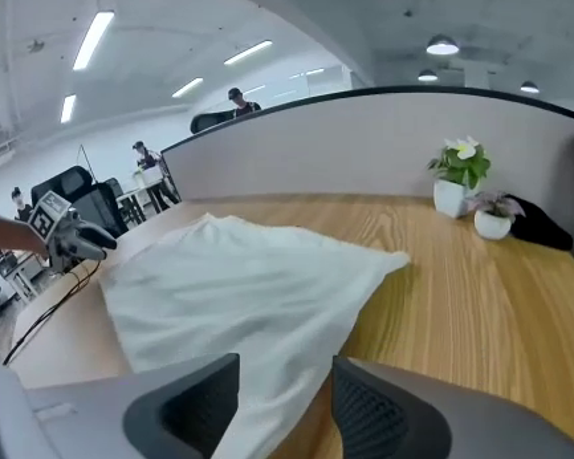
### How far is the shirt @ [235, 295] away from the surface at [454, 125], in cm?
about 51.5 cm

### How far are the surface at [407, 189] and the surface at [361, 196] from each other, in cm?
about 11.3 cm

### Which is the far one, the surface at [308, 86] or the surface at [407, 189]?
the surface at [308, 86]

